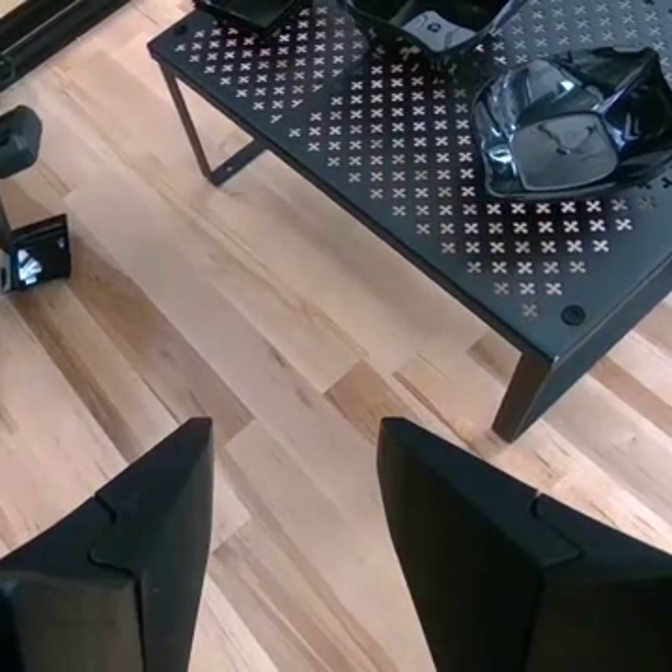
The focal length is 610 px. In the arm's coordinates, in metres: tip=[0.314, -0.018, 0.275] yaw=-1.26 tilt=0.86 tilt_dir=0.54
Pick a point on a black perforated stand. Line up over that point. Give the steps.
Black perforated stand: pixel (560, 269)
Going straight down, the gripper lands at: (389, 580)
Gap right in the image ≈ 0.095 m
Gap up in the image ≈ 0.120 m
Image right, in the arm's axes = (cos(yaw), sin(yaw)) = (cos(-1.26), sin(-1.26)) = (0.306, -0.952)
Image up, in the arm's axes = (-sin(yaw), cos(yaw)) = (0.952, 0.306)
Move = gap right × image right + gap up × image up = 0.095 × (0.306, -0.952) + 0.120 × (0.952, 0.306) = (0.143, -0.054) m
Goal = tip + move = (0.314, -0.018) + (0.143, -0.054) = (0.457, -0.072) m
Distance to move = √(0.143² + (-0.054)²) = 0.153 m
Lined up already (within 0.02 m)? 0.153 ≥ 0.02, so no
